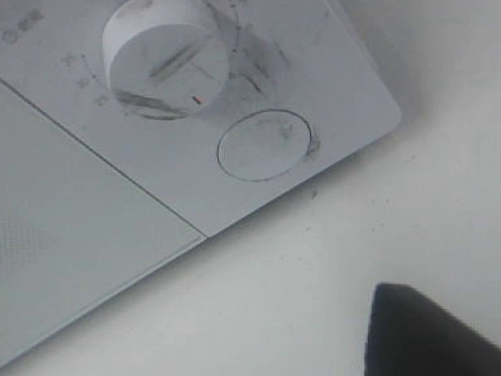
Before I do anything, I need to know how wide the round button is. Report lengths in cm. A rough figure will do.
3 centimetres

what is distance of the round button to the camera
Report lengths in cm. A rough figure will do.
24 centimetres

